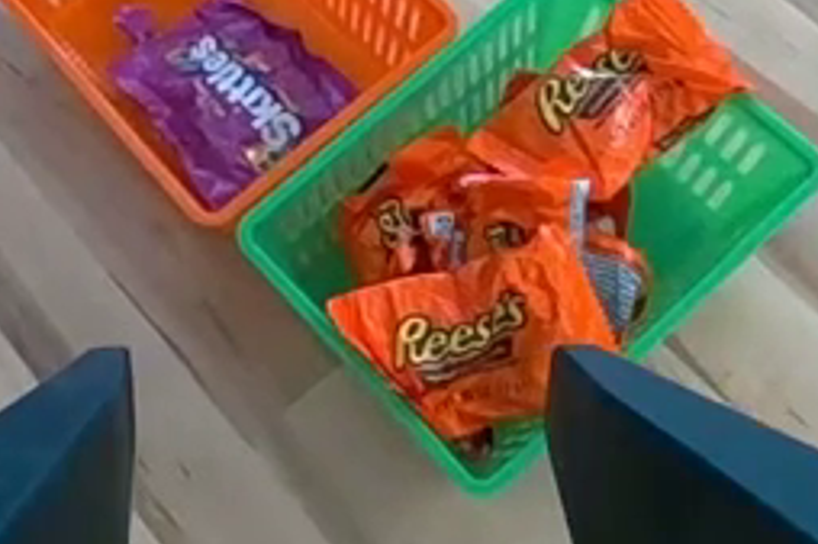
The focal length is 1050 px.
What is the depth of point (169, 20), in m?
0.420
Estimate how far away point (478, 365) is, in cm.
31.2
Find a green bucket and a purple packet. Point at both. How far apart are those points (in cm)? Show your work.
Green bucket: pixel (719, 204), depth ≈ 36.5 cm
Purple packet: pixel (236, 85), depth ≈ 39.1 cm
Offset in the image plane ≈ 17.5 cm
Depth offset = 39.1 − 36.5 = 2.6 cm
Distance = √(offset in the image plane² + depth offset²) = √(17.5² + 2.6²) = 17.7 cm
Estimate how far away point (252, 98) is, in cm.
39.0
